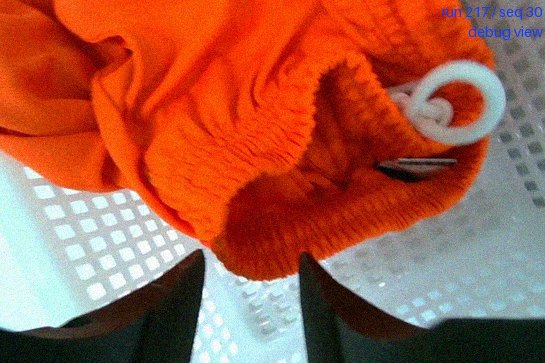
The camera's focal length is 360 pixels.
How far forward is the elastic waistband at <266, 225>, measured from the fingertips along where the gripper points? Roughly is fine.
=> 3 centimetres
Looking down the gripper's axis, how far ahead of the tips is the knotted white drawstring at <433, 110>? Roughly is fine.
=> 5 centimetres
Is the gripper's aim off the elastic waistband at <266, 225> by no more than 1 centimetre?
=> No
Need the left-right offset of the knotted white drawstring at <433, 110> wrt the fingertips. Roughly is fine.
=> Right by 8 centimetres
